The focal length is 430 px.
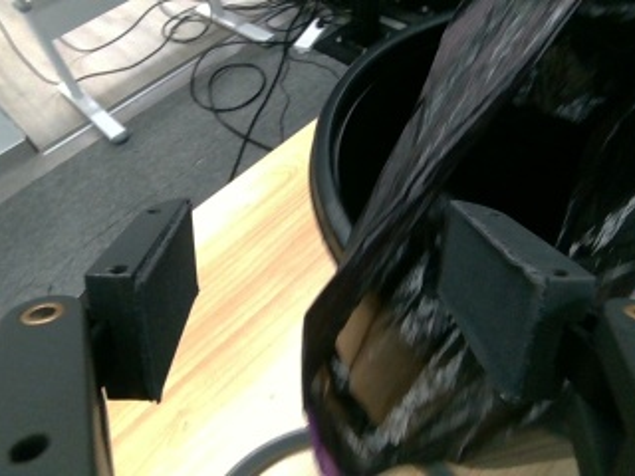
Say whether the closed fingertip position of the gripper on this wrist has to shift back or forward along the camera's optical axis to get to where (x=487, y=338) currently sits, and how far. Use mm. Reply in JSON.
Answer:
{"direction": "back", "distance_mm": 22}

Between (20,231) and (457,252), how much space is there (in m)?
1.596

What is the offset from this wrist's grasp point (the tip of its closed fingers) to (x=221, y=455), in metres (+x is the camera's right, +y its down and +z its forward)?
(-0.089, 0.186, 0.262)

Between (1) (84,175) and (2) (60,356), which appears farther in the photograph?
(1) (84,175)

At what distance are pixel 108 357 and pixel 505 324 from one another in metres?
0.074

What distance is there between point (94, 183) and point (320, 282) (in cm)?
127.3

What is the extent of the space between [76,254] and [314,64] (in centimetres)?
114.4

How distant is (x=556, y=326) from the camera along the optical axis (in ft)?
0.251

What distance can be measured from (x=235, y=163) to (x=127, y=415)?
3.737 ft

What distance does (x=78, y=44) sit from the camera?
1.970 meters

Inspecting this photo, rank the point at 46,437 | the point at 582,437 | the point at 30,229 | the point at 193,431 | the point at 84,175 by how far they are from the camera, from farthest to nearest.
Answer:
the point at 84,175 > the point at 30,229 > the point at 193,431 > the point at 582,437 > the point at 46,437

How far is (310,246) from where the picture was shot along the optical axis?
493 millimetres

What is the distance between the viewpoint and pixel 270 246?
1.627 feet

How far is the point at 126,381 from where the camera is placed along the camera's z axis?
0.078 metres

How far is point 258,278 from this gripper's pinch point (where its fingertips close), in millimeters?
369

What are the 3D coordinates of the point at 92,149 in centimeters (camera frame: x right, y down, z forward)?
(-83.8, -32.9, 154.1)

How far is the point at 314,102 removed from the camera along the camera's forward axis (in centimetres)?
160.3

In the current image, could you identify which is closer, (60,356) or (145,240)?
(60,356)

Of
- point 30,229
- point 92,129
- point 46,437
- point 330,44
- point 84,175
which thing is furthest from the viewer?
point 330,44

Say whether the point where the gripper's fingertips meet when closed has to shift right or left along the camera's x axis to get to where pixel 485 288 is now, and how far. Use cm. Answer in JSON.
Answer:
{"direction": "right", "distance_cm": 3.1}

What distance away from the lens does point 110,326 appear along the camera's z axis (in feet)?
0.244

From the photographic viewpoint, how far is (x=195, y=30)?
1945mm

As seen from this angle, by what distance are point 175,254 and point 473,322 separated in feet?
0.218

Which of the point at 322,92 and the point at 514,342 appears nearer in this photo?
the point at 514,342

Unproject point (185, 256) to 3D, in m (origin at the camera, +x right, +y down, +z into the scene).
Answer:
(-0.031, 0.004, 0.099)

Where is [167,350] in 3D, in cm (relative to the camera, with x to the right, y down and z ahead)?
(-3.1, 2.3, 8.7)

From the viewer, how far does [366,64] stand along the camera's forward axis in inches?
9.33
